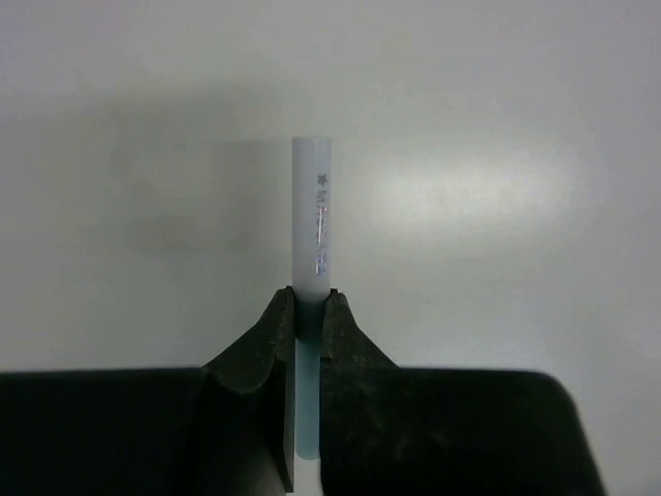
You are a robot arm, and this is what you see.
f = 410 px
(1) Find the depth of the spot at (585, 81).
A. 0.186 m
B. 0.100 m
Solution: A.
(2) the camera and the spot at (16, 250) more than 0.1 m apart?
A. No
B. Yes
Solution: B.
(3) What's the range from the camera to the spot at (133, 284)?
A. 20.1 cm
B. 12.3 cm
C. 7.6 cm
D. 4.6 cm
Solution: A.
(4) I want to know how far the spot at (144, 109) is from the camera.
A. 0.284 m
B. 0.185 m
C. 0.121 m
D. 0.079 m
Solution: B.
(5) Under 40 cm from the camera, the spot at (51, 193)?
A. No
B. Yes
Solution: B.
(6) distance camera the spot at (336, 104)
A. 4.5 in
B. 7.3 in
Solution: B.
